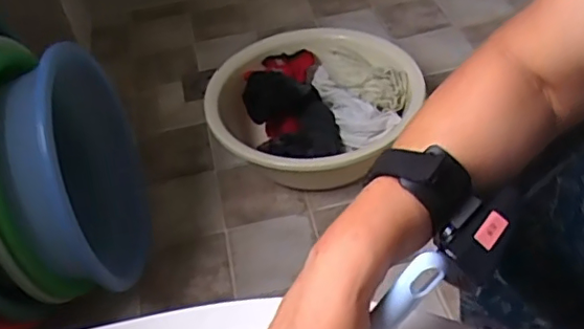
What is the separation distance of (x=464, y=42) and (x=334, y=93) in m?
0.39

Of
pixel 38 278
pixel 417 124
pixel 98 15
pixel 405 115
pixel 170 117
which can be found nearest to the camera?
pixel 417 124

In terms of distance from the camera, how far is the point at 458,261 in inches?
14.39

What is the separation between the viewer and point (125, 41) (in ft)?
4.55

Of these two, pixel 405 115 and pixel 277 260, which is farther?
pixel 405 115

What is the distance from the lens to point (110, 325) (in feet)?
1.54

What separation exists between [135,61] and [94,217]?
563 mm

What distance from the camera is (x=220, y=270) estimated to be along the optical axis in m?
0.94

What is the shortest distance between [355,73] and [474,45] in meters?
0.39

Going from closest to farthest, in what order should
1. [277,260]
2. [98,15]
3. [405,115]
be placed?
[277,260] → [405,115] → [98,15]

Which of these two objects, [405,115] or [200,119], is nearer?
[405,115]

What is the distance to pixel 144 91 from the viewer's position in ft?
4.34

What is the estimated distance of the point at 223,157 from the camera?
3.752 feet

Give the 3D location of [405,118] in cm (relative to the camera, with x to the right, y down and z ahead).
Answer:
(20.0, -8.0, 106.0)

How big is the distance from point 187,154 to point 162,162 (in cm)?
5.2

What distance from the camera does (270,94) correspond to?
1.07m

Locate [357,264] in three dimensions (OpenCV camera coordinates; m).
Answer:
(0.037, 0.057, 0.343)

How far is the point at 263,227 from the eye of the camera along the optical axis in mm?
1028

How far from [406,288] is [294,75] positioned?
0.81 meters

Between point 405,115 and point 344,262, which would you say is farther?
point 405,115

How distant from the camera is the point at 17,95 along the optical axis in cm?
81.3

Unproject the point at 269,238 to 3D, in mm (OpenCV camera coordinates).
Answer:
(-38, 123, 1008)

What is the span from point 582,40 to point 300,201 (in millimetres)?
741
